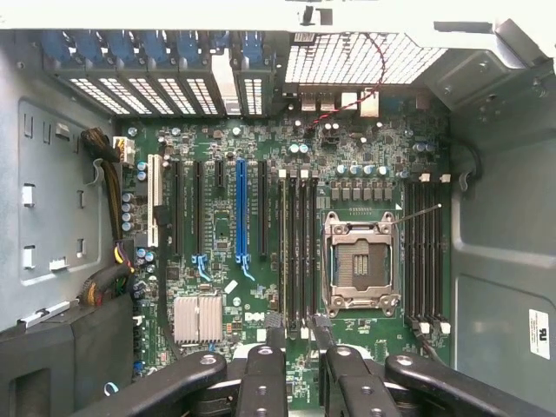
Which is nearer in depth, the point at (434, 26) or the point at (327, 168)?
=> The point at (434, 26).
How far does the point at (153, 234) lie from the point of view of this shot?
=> 0.318m.
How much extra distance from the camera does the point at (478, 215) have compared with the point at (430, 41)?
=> 0.103m.
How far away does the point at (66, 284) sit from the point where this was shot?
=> 0.248m.
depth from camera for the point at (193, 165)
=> 0.329m.
